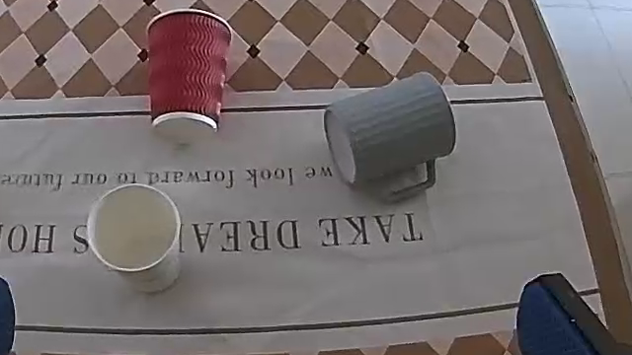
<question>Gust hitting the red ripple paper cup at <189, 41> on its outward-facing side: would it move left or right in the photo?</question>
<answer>right</answer>
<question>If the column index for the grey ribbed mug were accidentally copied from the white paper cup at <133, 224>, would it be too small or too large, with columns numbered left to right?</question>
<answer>too small</answer>
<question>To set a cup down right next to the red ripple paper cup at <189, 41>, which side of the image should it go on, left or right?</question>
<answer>left</answer>
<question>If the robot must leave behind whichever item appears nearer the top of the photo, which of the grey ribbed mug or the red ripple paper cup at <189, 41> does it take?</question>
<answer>the grey ribbed mug</answer>
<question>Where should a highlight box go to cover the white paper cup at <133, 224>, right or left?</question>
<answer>left</answer>
